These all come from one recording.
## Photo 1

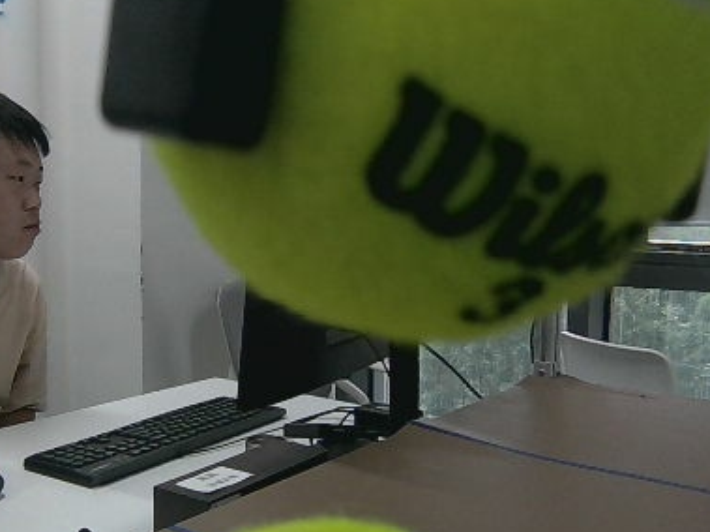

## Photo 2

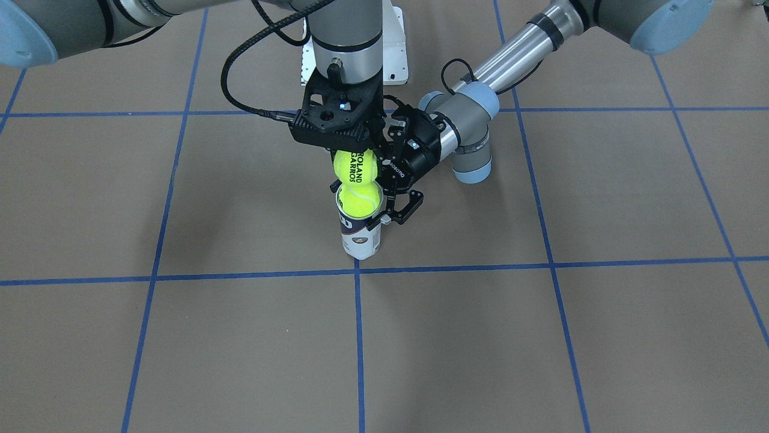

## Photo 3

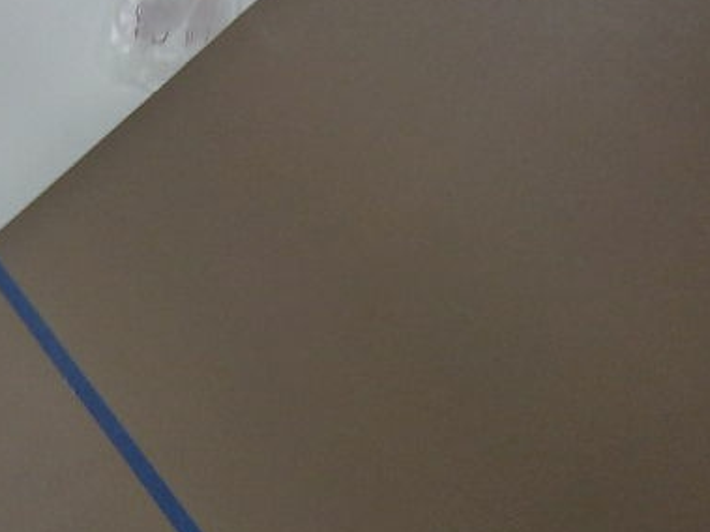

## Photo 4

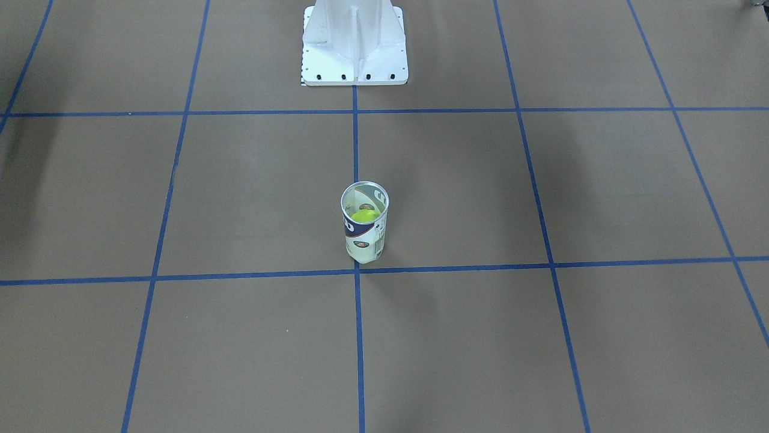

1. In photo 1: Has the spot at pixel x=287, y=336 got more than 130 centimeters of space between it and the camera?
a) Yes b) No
b)
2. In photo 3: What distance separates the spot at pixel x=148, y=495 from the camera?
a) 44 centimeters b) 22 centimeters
a)
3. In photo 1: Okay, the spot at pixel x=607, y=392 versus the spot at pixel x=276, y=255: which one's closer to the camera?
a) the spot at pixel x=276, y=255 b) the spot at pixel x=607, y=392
a)
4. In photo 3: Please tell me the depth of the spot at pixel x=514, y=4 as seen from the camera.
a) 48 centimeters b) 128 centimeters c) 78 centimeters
a)
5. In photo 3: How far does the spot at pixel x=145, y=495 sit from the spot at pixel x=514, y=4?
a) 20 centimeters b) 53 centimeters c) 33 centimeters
c)
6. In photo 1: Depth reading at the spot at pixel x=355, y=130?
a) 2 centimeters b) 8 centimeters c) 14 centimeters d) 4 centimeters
b)
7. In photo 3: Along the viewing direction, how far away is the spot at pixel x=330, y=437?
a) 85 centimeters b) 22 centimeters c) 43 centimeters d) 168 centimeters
c)
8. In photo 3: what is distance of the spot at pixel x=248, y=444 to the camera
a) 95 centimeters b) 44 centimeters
b)
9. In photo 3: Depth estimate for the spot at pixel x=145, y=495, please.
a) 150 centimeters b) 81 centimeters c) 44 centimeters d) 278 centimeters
c)
